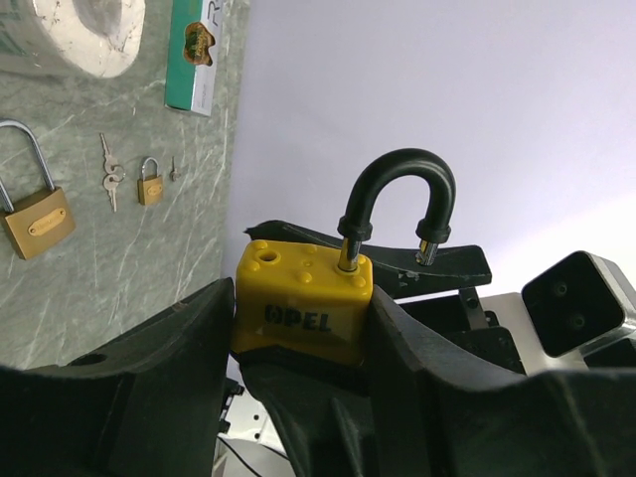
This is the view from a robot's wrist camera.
Check whether the distance from the camera to pixel (163, 235) exceeds 300 mm. (yes/no)
Yes.

Check whether the distance from the camera to the black-sleeved steel shackle @ (399, 172) exceeds 70 mm. (yes/no)
Yes.

Check whether the distance from the camera to pixel (238, 294) exceeds 300 mm. (yes/no)
No.

Check whether the distance from the camera to pixel (470, 333) exceeds 330 mm. (yes/no)
No.

Check whether the distance from the camera to pixel (116, 146) exceeds 210 mm. (yes/no)
Yes.

Check whether the distance from the camera to pixel (188, 273) exceeds 400 mm. (yes/no)
Yes.

Which is nearer in depth, pixel (401, 313) or pixel (294, 261)?
Pixel (401, 313).

For the log: distance between pixel (238, 294) and the black-sleeved steel shackle @ (399, 172) in mm? Roughly is fine.
61 mm.

